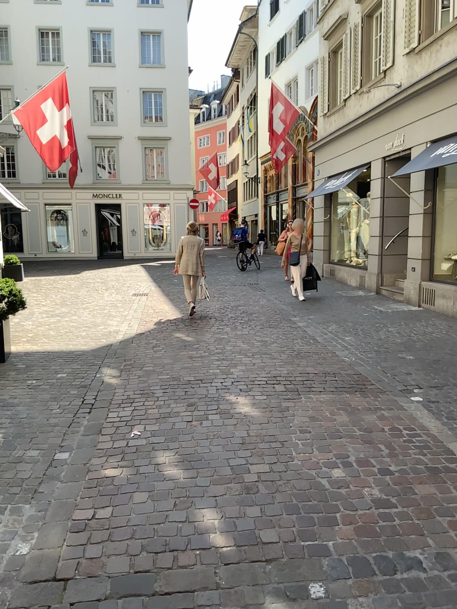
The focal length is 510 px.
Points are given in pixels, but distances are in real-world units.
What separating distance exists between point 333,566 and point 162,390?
273cm

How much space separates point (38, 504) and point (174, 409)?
1548mm

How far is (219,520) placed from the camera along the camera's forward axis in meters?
2.68

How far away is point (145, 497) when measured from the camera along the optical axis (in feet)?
9.61

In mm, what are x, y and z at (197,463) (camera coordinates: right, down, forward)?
(-208, 1051, 3309)

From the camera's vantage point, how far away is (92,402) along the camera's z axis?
14.8 ft

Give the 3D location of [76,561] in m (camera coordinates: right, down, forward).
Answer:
(-0.72, 1.22, 2.40)

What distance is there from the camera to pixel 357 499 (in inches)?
113

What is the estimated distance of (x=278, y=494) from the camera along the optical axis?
2.92 m

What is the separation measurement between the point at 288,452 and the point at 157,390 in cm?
172

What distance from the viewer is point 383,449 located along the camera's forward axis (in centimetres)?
352

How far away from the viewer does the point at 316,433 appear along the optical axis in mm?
3779

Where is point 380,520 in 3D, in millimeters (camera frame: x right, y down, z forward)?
(796, 1148, 2670)

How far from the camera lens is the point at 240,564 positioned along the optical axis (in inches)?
92.4

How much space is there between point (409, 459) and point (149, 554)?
1.85 meters

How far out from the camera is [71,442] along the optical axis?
3.69 meters
